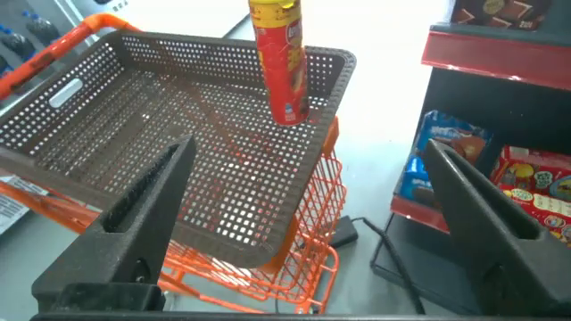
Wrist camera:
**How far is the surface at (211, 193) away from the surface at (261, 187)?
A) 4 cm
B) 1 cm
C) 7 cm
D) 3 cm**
C

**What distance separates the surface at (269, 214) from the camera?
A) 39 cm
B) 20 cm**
A

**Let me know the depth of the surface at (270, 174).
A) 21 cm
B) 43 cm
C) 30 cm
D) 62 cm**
B

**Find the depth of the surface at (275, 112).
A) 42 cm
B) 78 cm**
A

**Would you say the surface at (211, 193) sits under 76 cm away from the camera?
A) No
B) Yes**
B

